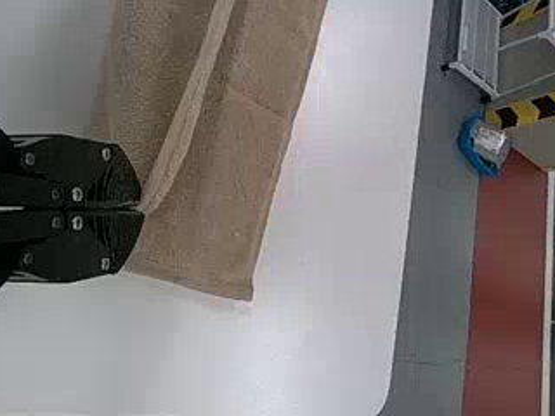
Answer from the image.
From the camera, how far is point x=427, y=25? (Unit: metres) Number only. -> 0.56
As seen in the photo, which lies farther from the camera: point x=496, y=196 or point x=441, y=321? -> point x=496, y=196
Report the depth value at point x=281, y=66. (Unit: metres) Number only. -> 0.39
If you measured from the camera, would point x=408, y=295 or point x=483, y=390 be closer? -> point x=408, y=295
